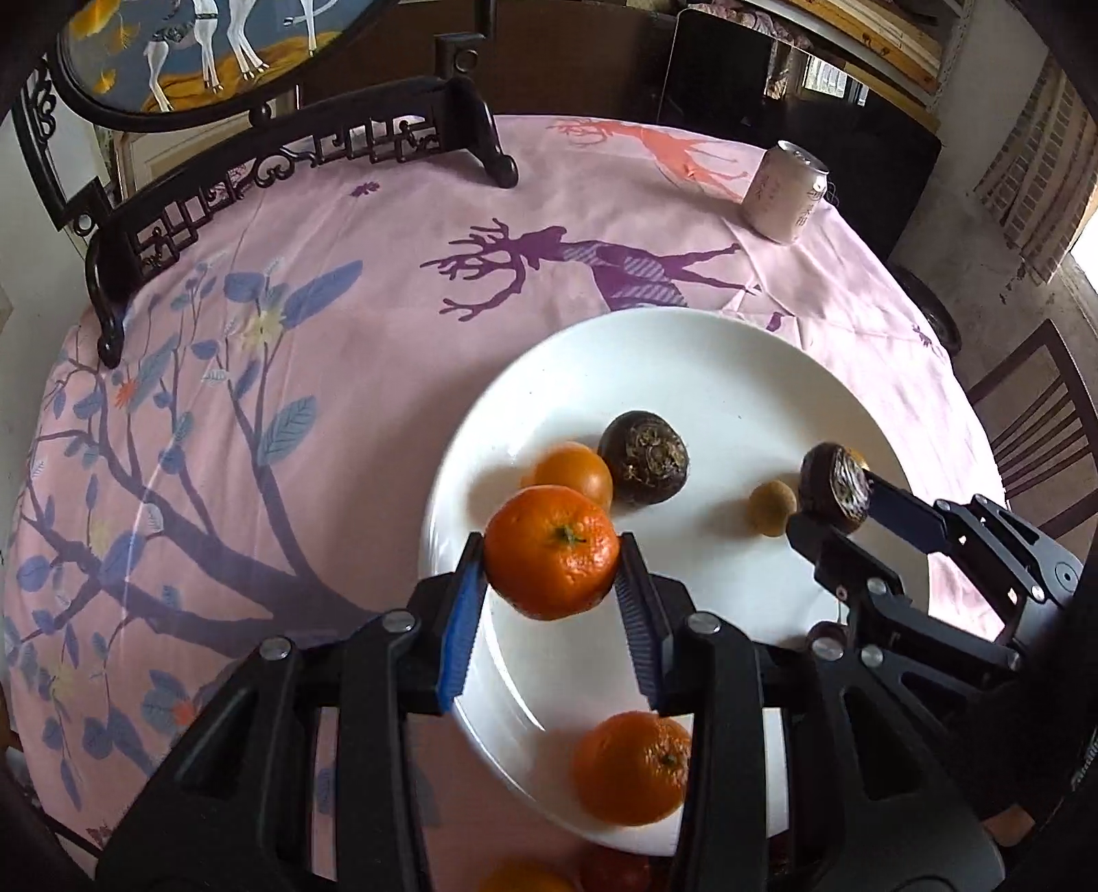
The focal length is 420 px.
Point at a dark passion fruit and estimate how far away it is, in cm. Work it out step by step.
Pixel: (642, 450)
Opposite edges: (627, 411), (661, 502)
Size in the image = √((661 − 627)² + (502 − 411)²) = 97 px
Real size ≈ 4.1 cm
Distance = focal length × real size ÷ size in the image = 420 × 4.1 ÷ 97 = 17.8 cm
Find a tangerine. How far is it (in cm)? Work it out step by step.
Pixel: (550, 543)
Opposite edges: (499, 509), (603, 595)
Size in the image = √((603 − 499)² + (595 − 509)²) = 135 px
Real size ≈ 3.6 cm
Distance = focal length × real size ÷ size in the image = 420 × 3.6 ÷ 135 = 11.2 cm
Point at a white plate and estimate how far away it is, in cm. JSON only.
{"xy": [749, 404], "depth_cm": 21.5}
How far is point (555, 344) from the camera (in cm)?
18.7
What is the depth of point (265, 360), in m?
0.205
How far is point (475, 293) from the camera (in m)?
0.238
